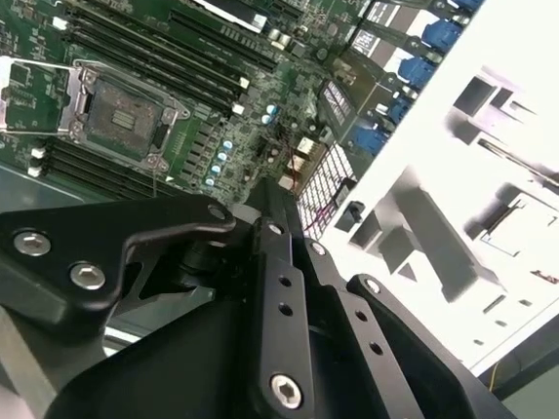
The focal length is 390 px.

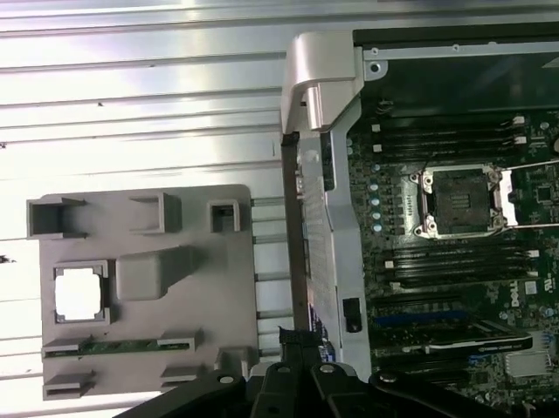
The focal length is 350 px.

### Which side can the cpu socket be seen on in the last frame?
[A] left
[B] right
B

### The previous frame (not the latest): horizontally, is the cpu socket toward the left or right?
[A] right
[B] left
B

